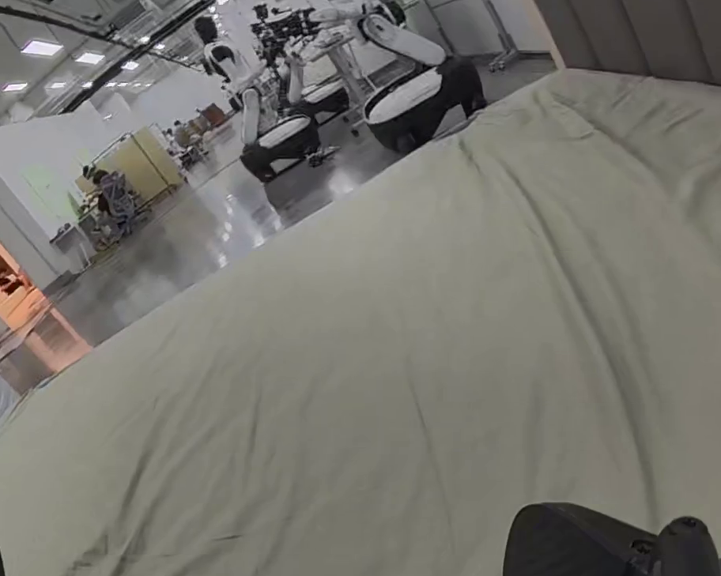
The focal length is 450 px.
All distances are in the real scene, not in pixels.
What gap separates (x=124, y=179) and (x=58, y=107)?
2.81 metres

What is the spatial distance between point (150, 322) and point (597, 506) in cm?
103.5

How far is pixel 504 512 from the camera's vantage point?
0.980 feet

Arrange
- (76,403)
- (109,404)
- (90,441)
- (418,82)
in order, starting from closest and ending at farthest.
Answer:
(90,441) < (109,404) < (76,403) < (418,82)

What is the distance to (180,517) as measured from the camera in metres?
0.43

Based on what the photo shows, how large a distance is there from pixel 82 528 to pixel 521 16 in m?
3.44

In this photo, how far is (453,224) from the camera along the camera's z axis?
2.244ft

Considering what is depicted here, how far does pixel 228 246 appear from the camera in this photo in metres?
3.16

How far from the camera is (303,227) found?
101.8cm

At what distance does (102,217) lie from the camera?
21.148 ft

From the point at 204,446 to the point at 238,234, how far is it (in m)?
2.89

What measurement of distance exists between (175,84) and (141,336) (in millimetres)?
8182

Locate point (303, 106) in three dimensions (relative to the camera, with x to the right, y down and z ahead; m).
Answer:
(-0.539, -1.956, 4.585)

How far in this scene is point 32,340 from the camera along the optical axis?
15.286 feet

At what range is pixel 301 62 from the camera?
461.7cm

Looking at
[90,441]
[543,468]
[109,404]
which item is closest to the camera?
[543,468]

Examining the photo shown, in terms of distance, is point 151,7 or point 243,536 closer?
point 243,536

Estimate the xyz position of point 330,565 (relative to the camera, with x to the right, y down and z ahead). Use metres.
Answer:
(-0.013, 0.221, 0.319)

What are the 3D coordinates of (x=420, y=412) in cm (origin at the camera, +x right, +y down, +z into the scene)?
(6.0, 11.7, 41.9)

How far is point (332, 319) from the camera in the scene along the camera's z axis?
63.0cm

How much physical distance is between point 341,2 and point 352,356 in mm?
2288

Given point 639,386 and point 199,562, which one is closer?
point 639,386
